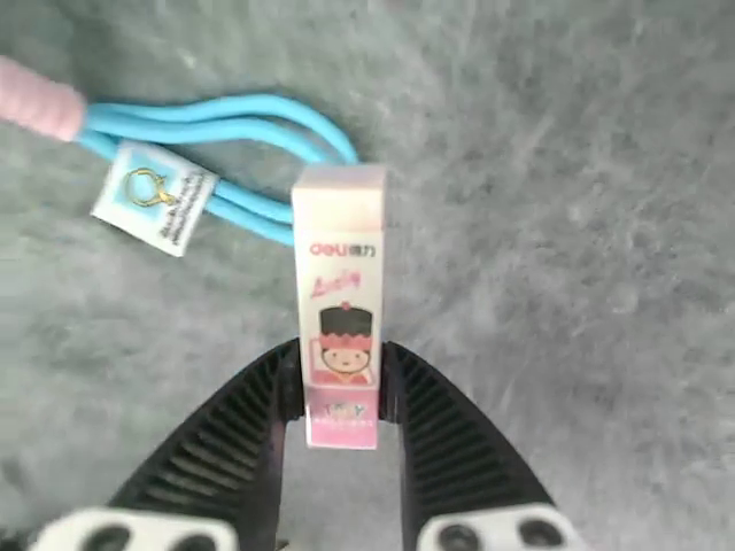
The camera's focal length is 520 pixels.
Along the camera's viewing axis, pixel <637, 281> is 0.18 m out.
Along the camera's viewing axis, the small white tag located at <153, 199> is 0.17 m out.
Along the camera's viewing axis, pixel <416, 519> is 0.08 m out.
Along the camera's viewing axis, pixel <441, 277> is 0.18 m out.
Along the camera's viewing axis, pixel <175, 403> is 0.22 m out.
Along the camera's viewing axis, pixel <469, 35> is 0.15 m out.
